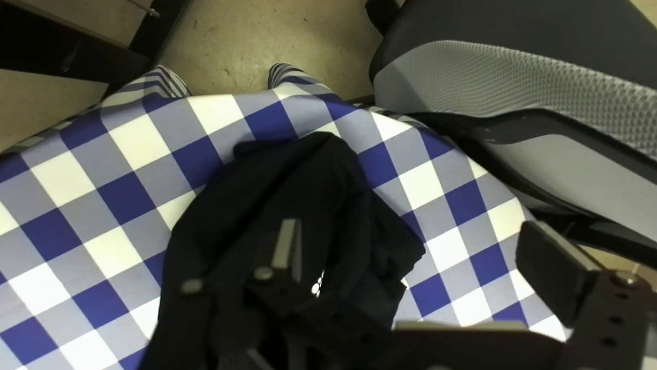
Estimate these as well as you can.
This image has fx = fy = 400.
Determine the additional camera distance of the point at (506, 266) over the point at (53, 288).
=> 7.1 cm.
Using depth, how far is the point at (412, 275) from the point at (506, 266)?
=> 12.0 cm.
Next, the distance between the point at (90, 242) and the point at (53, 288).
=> 6.2 cm.
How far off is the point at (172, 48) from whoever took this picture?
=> 114.3 cm.
